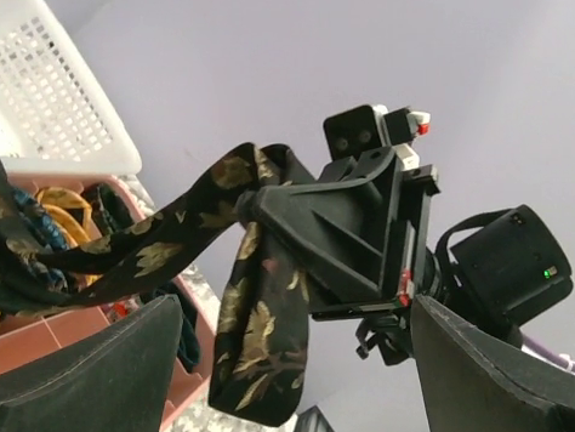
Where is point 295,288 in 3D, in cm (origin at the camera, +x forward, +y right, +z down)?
(20.1, 0.3, 3.1)

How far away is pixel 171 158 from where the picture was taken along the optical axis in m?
0.807

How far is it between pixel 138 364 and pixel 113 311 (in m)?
0.326

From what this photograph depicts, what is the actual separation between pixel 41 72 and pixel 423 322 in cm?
56.1

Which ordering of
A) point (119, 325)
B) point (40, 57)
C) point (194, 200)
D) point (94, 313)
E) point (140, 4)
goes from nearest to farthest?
point (119, 325) < point (194, 200) < point (94, 313) < point (40, 57) < point (140, 4)

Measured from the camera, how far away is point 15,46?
55.7cm

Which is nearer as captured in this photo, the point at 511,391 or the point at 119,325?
the point at 511,391

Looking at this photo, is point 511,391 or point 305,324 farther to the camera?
point 305,324

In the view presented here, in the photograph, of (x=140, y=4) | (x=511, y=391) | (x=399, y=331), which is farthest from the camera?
(x=140, y=4)

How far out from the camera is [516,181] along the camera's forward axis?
2.380 ft

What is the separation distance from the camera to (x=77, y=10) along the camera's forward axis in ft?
2.478

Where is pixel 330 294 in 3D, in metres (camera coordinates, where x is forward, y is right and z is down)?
(0.234, 0.021, 0.039)

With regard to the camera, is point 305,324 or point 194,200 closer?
point 305,324

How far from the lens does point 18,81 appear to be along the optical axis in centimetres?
55.7

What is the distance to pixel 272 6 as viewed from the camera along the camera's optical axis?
0.746 meters

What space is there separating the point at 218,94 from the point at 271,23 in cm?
13.5

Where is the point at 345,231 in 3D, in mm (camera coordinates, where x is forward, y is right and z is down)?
(234, 29, 8)

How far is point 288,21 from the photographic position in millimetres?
746

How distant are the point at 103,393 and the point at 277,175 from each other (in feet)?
0.508

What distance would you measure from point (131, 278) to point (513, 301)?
23.8cm

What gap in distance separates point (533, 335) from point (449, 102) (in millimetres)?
408

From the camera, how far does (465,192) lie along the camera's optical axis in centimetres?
74.0

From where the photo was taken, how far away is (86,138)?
0.547m
